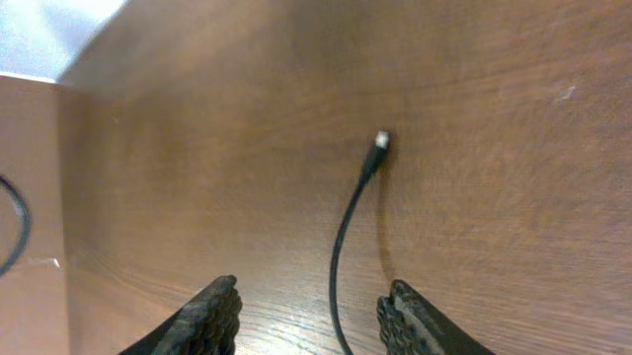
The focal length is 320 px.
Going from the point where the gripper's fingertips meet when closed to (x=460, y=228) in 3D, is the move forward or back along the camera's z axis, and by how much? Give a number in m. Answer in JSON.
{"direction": "forward", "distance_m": 0.076}

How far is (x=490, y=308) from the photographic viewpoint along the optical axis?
6.40 inches

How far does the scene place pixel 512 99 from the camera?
0.509ft

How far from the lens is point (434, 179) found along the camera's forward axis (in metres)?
0.180

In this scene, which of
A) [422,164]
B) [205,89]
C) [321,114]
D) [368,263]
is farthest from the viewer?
[205,89]

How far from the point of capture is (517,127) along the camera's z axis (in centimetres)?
15.4

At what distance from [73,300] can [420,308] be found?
0.868 meters

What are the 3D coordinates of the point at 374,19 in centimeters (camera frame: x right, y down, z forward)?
(3.9, -10.0, 20.3)

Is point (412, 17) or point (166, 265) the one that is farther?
point (166, 265)

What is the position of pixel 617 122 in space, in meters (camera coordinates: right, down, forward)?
(0.125, -0.022, 0.131)

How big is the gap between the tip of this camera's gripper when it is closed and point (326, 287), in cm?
14.5

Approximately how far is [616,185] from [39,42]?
0.811 m

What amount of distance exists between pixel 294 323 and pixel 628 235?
21.1 centimetres

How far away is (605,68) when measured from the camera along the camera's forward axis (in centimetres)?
13.3

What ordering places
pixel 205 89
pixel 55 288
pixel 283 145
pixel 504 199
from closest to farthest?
pixel 504 199 → pixel 283 145 → pixel 205 89 → pixel 55 288

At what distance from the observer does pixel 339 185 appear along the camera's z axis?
8.79 inches

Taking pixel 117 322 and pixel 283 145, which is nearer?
pixel 283 145

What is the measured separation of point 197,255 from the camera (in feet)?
1.145

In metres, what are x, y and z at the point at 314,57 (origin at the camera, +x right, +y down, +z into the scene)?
(0.001, -0.088, 0.236)

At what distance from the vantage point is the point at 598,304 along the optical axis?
0.444 ft

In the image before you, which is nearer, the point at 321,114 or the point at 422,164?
the point at 422,164

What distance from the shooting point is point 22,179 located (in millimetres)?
703

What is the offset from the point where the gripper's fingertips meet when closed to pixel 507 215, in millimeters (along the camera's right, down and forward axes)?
(96, -16, 62)

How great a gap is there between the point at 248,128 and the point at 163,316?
0.934 ft

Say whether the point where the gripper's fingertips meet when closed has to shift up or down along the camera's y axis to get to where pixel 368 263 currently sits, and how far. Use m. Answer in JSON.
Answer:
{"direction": "down", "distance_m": 0.022}

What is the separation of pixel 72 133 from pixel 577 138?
0.823m

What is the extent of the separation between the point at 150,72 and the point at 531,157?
0.434 m
